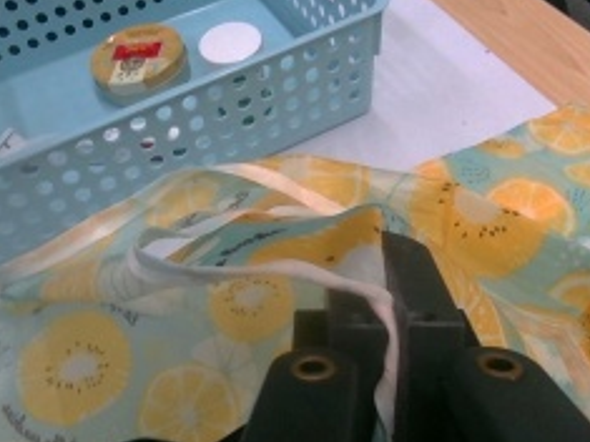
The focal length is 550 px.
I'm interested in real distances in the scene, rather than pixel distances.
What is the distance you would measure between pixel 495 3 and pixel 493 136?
189 mm

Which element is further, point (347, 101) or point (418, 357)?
point (347, 101)

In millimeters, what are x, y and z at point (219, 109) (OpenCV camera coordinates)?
(-42, -63, 317)

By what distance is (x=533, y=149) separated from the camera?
0.333 m

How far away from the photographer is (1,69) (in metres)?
0.440

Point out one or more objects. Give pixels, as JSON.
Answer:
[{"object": "handle strap", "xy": [320, 277]}]

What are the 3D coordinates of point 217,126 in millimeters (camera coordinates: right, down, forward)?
(-44, -54, 322)

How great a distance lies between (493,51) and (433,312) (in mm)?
401

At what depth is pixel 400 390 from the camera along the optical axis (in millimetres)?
79

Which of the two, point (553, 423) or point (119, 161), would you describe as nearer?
point (553, 423)

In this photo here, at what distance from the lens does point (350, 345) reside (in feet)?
0.266

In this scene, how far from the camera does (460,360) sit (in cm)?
7.2

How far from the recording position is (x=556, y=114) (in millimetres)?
347

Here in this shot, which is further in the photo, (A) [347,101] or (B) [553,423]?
(A) [347,101]

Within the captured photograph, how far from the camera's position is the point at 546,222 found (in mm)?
304

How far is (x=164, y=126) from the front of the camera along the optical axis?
0.997 ft

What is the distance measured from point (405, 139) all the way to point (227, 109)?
0.121 m
